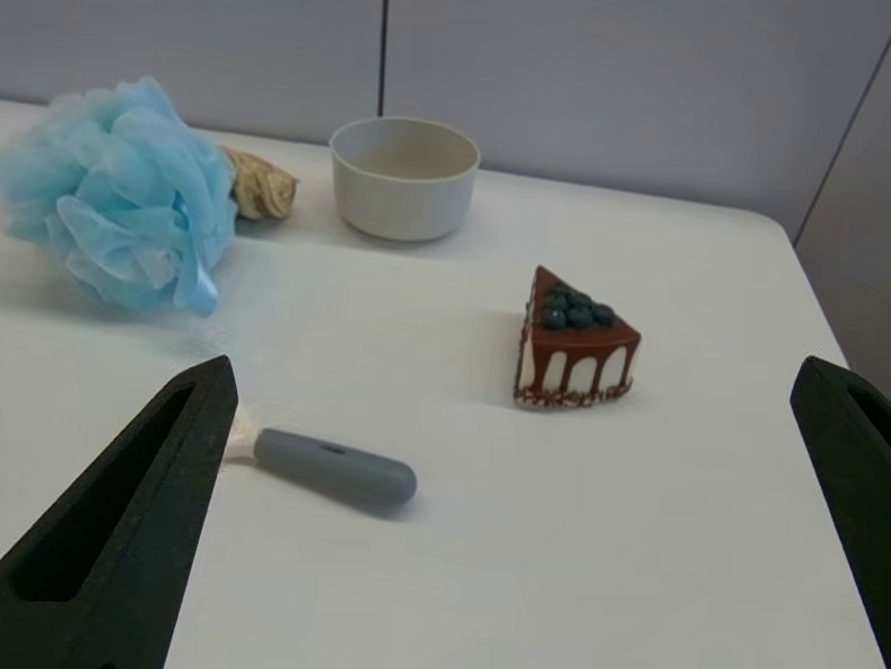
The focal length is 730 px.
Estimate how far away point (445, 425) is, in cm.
43.6
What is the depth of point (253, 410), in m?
0.429
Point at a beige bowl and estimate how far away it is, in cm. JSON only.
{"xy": [404, 159], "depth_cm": 61.8}
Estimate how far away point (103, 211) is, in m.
0.432
